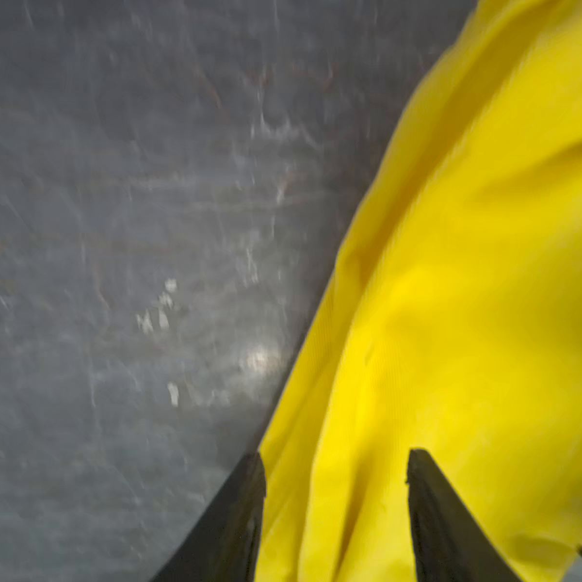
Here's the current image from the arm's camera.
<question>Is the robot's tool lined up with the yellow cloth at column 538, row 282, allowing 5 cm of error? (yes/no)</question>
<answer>No</answer>
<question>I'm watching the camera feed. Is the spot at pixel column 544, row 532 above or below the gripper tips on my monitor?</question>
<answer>Below</answer>
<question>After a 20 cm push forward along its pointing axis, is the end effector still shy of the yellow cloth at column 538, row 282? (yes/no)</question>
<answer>No</answer>
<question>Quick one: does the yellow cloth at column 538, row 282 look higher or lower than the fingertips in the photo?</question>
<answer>Higher</answer>
